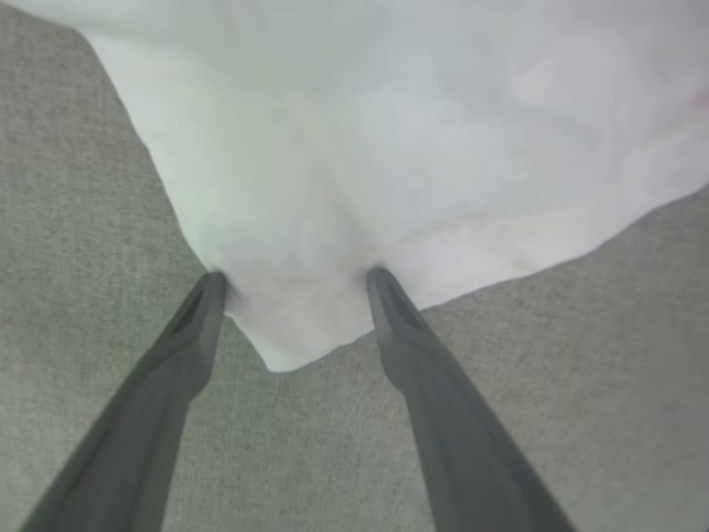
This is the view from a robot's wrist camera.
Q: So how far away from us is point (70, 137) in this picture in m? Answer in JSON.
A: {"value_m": 0.084}
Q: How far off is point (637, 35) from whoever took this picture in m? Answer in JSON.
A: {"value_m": 0.084}
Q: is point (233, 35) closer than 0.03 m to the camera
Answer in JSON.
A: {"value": false}
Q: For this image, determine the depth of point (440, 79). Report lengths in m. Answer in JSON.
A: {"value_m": 0.086}
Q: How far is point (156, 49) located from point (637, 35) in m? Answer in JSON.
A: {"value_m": 0.110}
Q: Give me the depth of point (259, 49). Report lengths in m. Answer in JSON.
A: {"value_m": 0.077}
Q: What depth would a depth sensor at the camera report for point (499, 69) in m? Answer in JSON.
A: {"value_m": 0.086}
